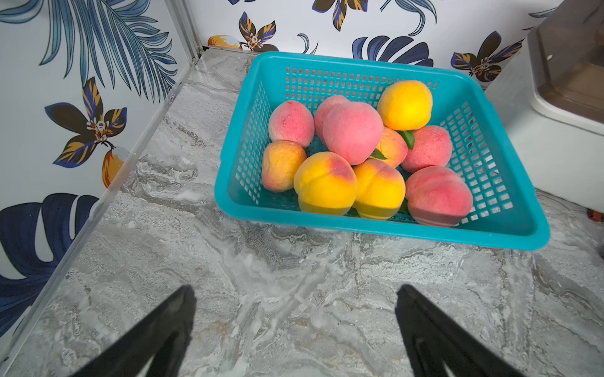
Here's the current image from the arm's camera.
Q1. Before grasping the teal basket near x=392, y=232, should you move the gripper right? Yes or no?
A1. yes

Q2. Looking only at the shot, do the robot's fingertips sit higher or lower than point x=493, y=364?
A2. higher

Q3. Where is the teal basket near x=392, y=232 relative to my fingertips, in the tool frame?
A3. right 9.5 centimeters, then down 5.2 centimeters, then forward 10.3 centimeters

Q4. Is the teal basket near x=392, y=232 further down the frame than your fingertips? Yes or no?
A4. no

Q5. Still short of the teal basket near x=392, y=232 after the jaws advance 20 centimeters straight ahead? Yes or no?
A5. no

